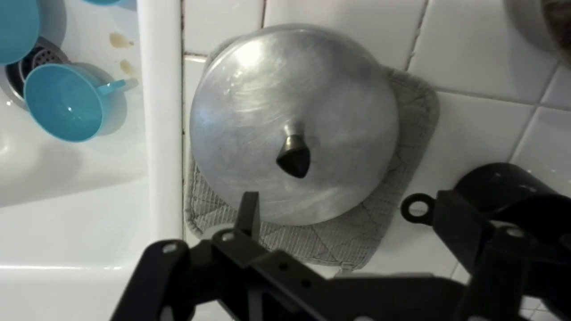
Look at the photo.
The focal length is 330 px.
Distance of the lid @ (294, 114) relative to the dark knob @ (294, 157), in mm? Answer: 34 mm.
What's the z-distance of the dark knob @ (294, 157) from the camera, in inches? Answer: 7.9 in.
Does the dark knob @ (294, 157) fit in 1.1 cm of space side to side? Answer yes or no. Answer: No.
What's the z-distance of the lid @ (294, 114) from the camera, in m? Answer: 0.218 m.
